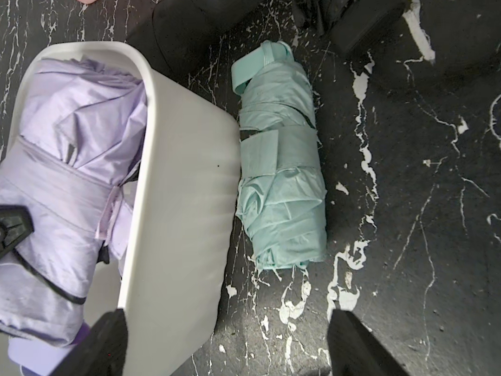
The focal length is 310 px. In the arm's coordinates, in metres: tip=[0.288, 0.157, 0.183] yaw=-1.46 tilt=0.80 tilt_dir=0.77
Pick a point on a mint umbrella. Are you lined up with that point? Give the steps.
Mint umbrella: pixel (277, 166)
Where the gripper would land if lowered straight down: (351, 249)
Gap right in the image ≈ -0.035 m
Gap up in the image ≈ 0.056 m
Image right, in the arm's axes = (cos(yaw), sin(yaw)) = (cos(-1.46), sin(-1.46)) = (0.111, -0.994)
Image up, in the arm's axes = (-sin(yaw), cos(yaw)) = (0.994, 0.111)
Move = gap right × image right + gap up × image up = -0.035 × (0.111, -0.994) + 0.056 × (0.994, 0.111) = (0.052, 0.041) m
New position = tip + move = (0.288, 0.157) + (0.052, 0.041) = (0.340, 0.198) m
Distance to move = √(0.052² + 0.041²) = 0.066 m
Lined up (within 0.02 m)? 0.066 ≥ 0.02, so no
